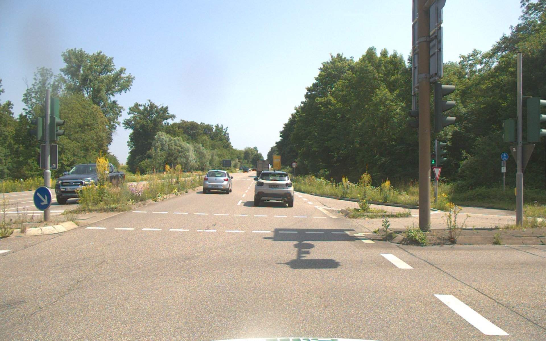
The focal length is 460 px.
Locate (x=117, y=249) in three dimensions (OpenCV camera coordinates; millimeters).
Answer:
(-3105, 1517, 8930)

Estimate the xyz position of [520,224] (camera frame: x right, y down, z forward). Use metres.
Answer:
(6.31, 1.39, 11.90)

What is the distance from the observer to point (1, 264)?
24.2ft

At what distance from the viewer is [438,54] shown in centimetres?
1113

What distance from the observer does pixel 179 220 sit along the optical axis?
14.2m

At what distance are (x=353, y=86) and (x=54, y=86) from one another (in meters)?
46.0

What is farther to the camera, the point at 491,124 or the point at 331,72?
the point at 331,72

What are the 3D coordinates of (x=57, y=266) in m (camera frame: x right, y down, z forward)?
(-3.50, 1.51, 7.30)

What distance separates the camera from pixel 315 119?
53966 mm

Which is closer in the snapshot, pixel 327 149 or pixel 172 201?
pixel 172 201

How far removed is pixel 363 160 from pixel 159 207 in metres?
25.0

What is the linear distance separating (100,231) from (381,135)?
29234mm

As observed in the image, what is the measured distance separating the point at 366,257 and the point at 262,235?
3.64 m

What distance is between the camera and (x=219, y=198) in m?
25.5

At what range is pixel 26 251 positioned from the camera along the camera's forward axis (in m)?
8.75

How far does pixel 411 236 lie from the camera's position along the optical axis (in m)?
10.4

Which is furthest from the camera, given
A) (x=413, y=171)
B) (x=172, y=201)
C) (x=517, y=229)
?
(x=413, y=171)

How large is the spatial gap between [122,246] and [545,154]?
2544cm

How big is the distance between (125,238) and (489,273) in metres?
7.48

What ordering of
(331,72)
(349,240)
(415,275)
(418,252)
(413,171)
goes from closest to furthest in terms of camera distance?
(415,275) < (418,252) < (349,240) < (413,171) < (331,72)

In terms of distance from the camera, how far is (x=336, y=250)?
30.5 ft

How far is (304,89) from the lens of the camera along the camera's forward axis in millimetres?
57405

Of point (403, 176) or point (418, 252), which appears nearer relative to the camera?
point (418, 252)
